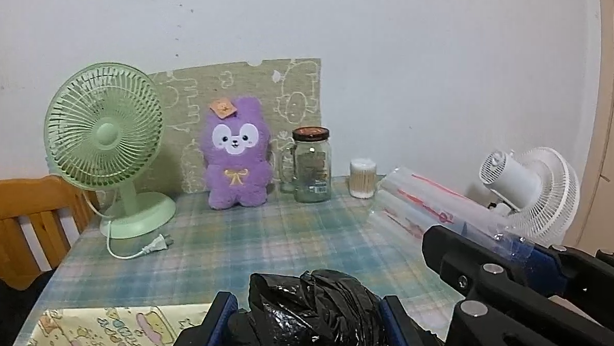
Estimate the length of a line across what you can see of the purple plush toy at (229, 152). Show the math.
Physical size ≈ 12.5 cm
Edges: (204, 155), (266, 150)
Apparent size = √((266 - 204)² + (155 - 150)²) = 62 px
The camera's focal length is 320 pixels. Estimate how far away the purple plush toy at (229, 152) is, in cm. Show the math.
Distance = focal length · physical size / apparent size = 320 · 12.5 / 62 = 64.5 cm
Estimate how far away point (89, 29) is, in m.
0.480
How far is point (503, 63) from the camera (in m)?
0.686
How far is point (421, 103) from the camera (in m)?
0.708
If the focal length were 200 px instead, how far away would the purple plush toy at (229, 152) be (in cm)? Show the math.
Distance = focal length · physical size / apparent size = 200 · 12.5 / 62 = 40.3 cm
